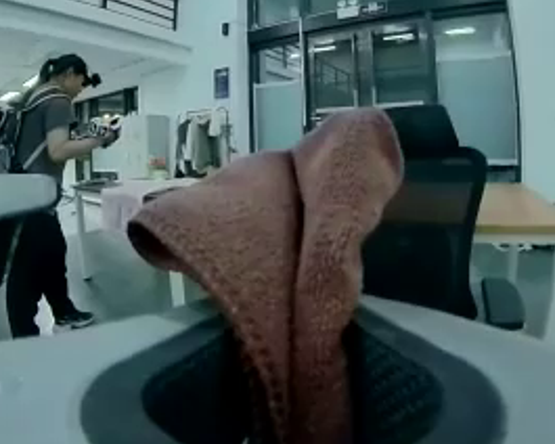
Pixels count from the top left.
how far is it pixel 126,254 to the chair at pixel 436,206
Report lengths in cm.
My estimate is 320 cm.
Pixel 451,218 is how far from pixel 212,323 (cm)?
Roughly 97 cm.
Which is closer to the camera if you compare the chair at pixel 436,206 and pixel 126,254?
That would be the chair at pixel 436,206.
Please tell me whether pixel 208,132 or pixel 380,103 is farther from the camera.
Pixel 208,132 is farther.
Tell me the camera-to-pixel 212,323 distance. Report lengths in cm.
It's about 9 cm away.
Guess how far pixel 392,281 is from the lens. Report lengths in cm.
Roughly 101 cm from the viewpoint.
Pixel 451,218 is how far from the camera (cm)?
It's roughly 89 cm from the lens.
